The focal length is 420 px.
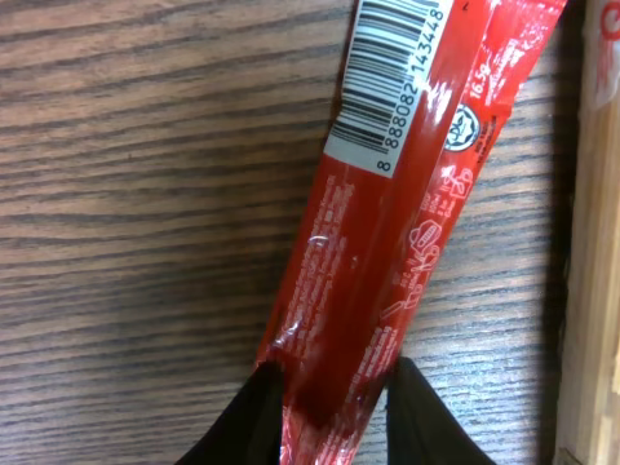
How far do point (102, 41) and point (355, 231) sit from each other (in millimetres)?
64

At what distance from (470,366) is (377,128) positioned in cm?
5.9

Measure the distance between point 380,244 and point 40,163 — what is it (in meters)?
0.076

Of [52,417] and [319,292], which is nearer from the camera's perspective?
[319,292]

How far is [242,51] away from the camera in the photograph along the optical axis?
0.275 ft

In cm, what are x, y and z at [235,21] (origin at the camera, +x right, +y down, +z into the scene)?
(-1.4, -4.1, 8.3)

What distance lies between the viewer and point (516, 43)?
0.232ft

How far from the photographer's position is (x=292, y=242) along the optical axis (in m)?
0.093

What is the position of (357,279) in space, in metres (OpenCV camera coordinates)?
(0.009, 0.009, 0.083)

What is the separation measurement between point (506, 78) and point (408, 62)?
0.018m

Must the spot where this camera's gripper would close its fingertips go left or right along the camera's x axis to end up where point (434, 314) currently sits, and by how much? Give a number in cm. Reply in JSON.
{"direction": "right", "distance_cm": 2.5}

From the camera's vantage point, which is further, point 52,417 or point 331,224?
point 52,417

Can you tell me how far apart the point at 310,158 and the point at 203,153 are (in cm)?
2.3

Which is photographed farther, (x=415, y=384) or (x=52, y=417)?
(x=52, y=417)

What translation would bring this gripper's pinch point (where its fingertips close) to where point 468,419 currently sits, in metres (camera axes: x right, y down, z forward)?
(0.035, 0.011, 0.005)

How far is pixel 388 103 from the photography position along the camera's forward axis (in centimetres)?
7.6

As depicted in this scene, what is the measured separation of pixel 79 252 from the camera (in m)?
0.098

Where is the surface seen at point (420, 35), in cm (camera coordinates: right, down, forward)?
(1.9, -3.5, 7.3)

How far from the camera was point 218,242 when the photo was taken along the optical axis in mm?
94

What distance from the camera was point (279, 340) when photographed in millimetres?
90

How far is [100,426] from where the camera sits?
110mm

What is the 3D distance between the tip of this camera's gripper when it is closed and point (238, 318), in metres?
0.025

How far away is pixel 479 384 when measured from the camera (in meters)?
0.097
